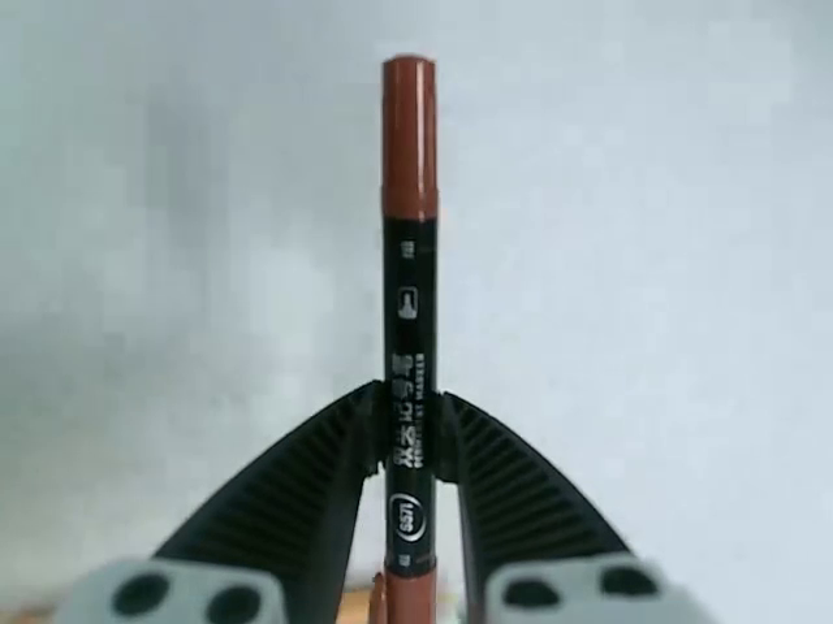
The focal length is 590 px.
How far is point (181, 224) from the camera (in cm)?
17.2
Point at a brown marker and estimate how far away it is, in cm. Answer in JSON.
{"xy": [410, 234], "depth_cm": 12.2}
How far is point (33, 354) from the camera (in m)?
0.169
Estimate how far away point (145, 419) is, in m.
0.178
